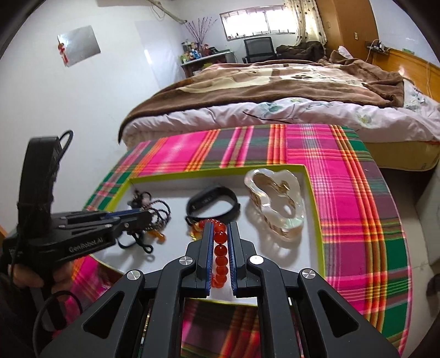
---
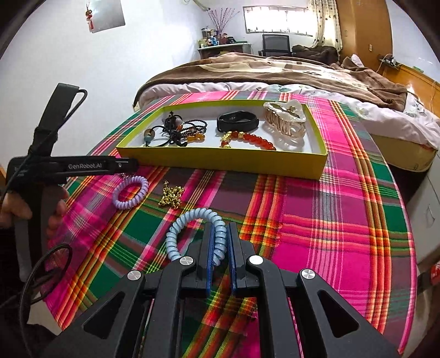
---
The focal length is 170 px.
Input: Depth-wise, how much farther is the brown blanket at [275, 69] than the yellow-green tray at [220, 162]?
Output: 2.2 feet
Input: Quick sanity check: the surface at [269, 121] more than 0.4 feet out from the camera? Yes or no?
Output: yes
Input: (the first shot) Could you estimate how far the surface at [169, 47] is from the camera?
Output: 5.8 feet
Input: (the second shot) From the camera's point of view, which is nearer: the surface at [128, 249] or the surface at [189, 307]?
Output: the surface at [189, 307]
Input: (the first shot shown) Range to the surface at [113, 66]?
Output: 3.7 feet
